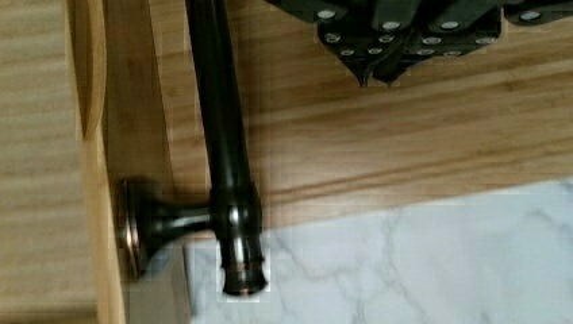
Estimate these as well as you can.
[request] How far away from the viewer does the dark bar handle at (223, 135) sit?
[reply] 8.9 inches
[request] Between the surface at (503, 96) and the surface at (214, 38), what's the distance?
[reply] 7.5 inches
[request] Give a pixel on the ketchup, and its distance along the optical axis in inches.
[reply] I can't tell, because I don't see any ketchup.
